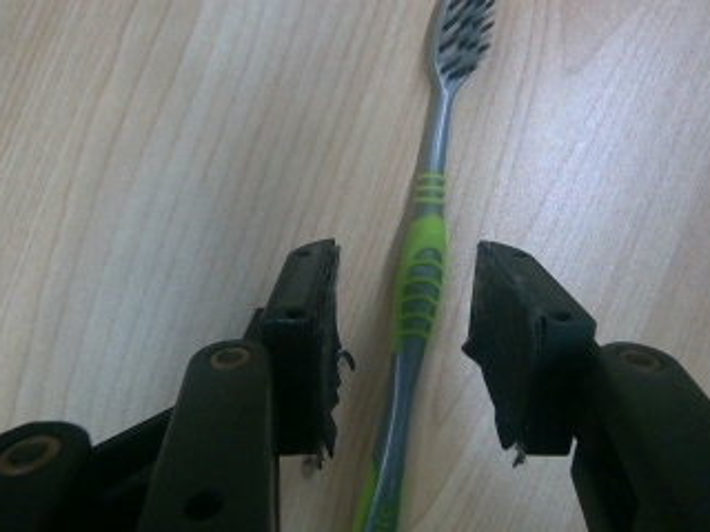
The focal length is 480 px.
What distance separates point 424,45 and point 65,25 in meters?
0.11

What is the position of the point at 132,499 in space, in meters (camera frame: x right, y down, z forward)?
(-0.029, 0.030, 0.062)

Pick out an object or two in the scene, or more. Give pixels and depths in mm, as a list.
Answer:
- green-and-grey plastic toothbrush (422,267): 130 mm

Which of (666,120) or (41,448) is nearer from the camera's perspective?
(41,448)

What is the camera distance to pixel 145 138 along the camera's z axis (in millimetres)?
143

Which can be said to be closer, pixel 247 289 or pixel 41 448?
pixel 41 448

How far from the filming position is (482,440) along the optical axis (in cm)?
14.1

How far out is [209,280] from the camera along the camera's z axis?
5.60 inches

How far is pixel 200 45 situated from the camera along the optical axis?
0.14 metres

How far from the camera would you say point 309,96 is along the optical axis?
14.1cm

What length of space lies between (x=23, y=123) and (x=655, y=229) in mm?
189

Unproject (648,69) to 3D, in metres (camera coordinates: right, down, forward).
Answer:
(0.085, -0.057, 0.137)

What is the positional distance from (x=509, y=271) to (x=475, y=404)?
2.59 inches

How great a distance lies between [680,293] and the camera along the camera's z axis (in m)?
0.14

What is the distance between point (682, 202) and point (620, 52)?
47 mm

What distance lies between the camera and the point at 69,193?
0.14m

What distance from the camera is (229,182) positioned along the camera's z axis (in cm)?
14.2
